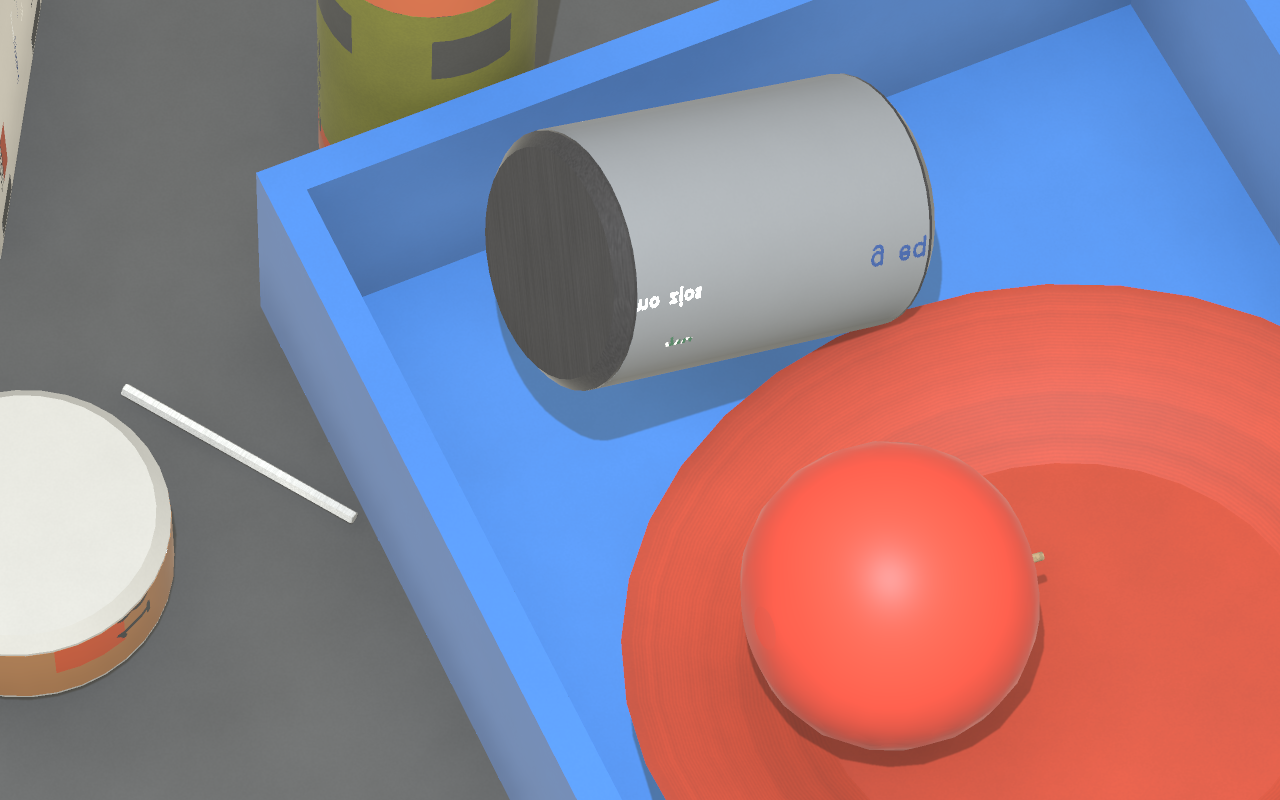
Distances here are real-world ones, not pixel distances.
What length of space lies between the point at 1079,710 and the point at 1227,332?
0.426ft

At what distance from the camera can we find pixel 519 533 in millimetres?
1466

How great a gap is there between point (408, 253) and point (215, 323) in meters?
0.06

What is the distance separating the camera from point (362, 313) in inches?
55.76

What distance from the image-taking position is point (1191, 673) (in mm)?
1399

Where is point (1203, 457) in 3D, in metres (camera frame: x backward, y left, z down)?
(-1.443, -0.161, 0.016)

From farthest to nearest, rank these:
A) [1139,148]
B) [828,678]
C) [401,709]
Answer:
[1139,148], [401,709], [828,678]

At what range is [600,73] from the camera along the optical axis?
4.789 ft

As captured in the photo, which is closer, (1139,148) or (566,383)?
(566,383)

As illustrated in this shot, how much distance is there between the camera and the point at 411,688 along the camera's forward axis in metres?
1.44

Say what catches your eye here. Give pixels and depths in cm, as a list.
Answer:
- can (708, 229): 139.1 cm

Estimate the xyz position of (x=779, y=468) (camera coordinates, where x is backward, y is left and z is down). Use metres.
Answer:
(-1.443, -0.040, 0.020)

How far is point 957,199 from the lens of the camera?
60.21 inches

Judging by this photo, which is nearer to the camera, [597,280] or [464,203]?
[597,280]

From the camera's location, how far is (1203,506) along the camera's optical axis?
1435mm

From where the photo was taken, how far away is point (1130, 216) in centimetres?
152.9

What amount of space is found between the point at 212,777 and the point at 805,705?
0.594ft
